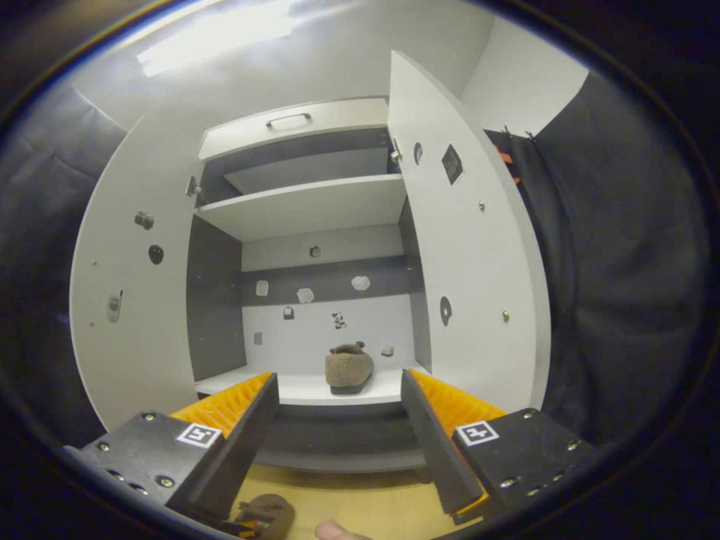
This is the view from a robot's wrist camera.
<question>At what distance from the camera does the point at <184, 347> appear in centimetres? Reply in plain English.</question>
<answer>In camera coordinates, the point at <184, 347> has a depth of 35.9 cm.</answer>
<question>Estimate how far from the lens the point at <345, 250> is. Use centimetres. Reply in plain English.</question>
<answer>Along the camera's viewing axis, the point at <345, 250> is 69.6 cm out.</answer>
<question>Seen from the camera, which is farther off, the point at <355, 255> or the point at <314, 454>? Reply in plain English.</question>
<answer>For the point at <355, 255> versus the point at <314, 454>, the deeper object is the point at <355, 255>.</answer>
